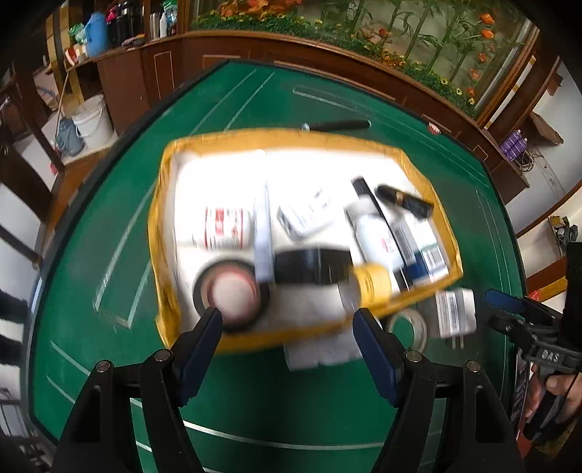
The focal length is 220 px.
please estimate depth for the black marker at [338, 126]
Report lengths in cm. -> About 31.2 cm from the camera.
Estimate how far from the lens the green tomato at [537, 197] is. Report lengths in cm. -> I can't see the green tomato here.
